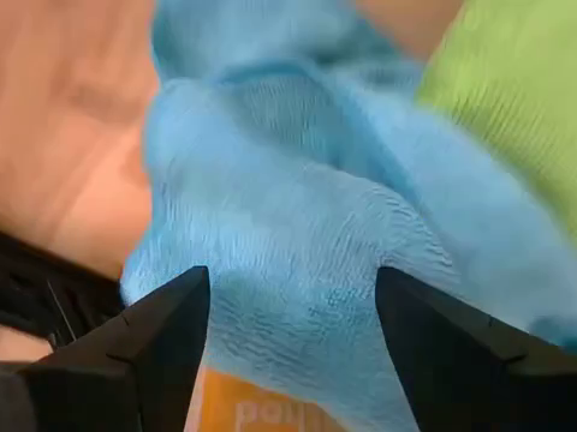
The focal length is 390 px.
(1) What depth would a depth sensor at the camera report for the point at (x=479, y=276)? In millimetres, please. No need to be exact. Reply in plain English.
Solution: From the viewpoint of this photo, the point at (x=479, y=276) is 122 mm away.
(2) Now determine: the point at (x=27, y=219) or the turquoise towel at (x=284, y=240), which is farther from the camera? Reply in plain English.
Solution: Out of the point at (x=27, y=219) and the turquoise towel at (x=284, y=240), the one further from the camera is the point at (x=27, y=219).
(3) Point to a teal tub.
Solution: I can't see the teal tub here.
